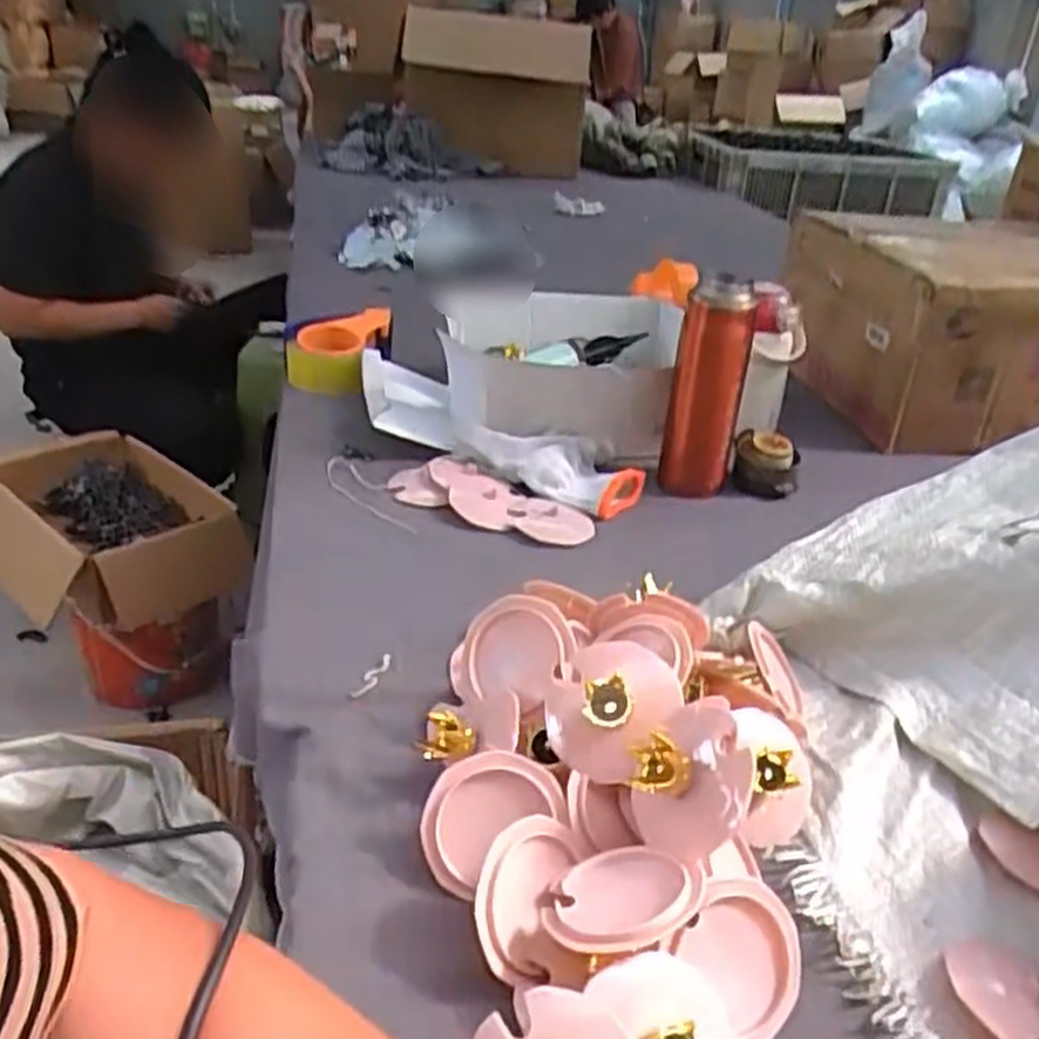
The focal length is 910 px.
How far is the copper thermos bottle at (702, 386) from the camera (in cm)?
94.7
